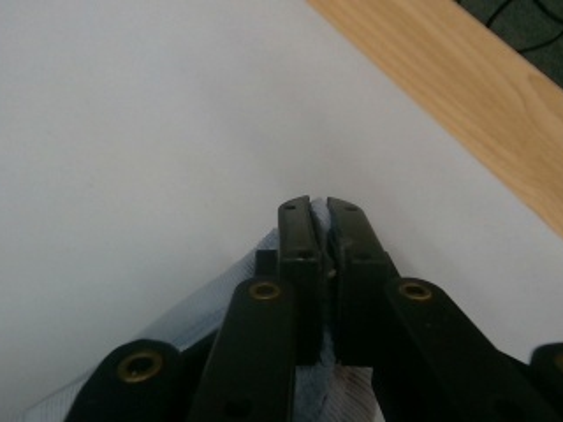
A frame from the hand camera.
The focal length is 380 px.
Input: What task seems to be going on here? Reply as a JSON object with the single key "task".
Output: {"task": "gripping or handling a piece of cloth on a white surface"}
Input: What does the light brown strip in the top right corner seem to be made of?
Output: It seems to be made of wood, or something with a wood-grain finish.
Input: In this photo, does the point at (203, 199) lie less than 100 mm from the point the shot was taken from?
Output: no
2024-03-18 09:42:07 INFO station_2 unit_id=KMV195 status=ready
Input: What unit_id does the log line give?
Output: KMV195
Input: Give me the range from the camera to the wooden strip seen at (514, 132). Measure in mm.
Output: approx. 220 mm
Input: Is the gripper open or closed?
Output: Closed, or nearly so
